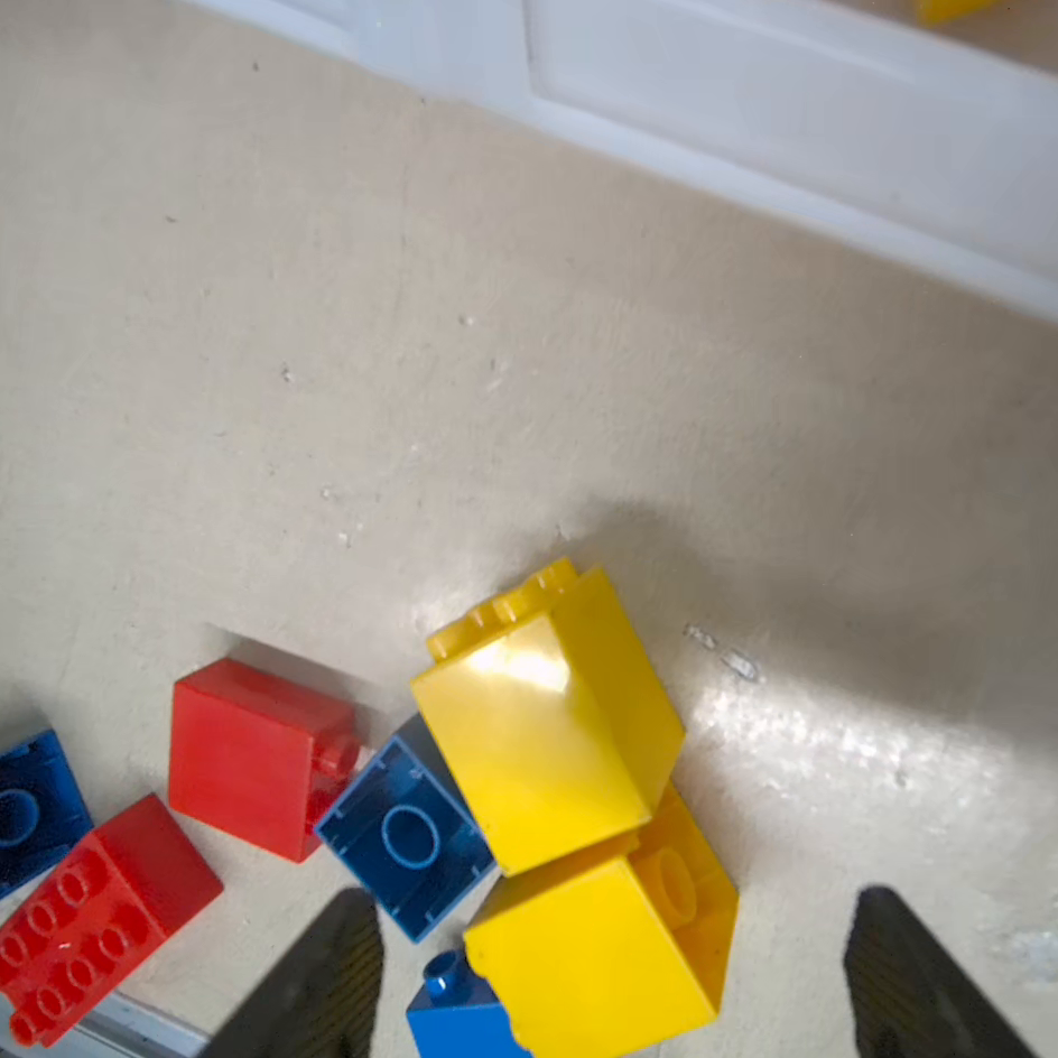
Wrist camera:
Before the grasp: does the small yellow lego located at (601, 937) fit within a 0.03 meters grip aperture? No
